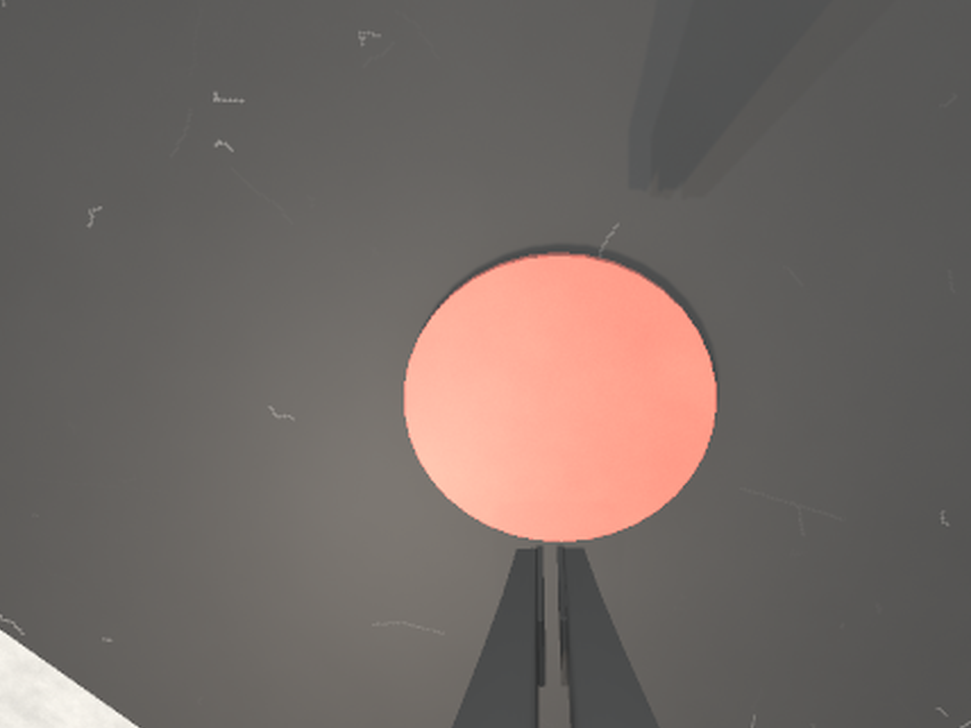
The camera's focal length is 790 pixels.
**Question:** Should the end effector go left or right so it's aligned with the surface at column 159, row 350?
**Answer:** left

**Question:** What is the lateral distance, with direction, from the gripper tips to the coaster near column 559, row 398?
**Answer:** 4 millimetres to the right

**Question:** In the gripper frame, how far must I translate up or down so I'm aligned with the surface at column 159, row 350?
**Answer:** 11 millimetres up

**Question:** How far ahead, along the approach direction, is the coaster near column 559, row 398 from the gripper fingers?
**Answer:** about 91 millimetres

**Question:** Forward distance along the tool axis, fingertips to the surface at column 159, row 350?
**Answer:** about 97 millimetres

